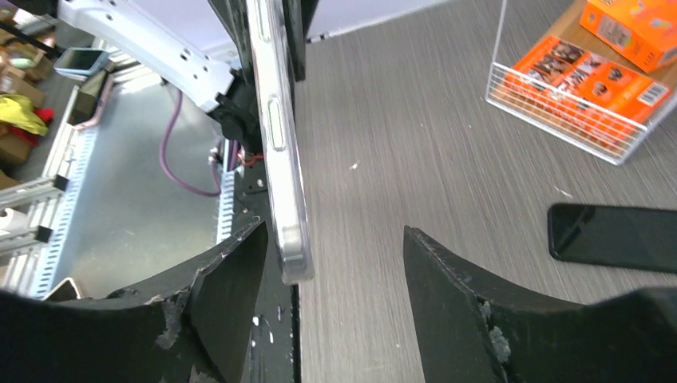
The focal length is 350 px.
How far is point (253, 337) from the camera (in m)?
0.479
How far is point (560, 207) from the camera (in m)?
0.437
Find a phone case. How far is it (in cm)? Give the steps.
Position in the image: (267, 31)
Opposite edges: (263, 143), (295, 139)
Apparent size = √((295 - 263)² + (143 - 139)²) = 32 px
True size ≈ 1.1 cm
Depth = focal length · true size / apparent size = 350 · 1.1 / 32 = 12.0 cm
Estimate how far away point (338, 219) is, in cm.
52.4
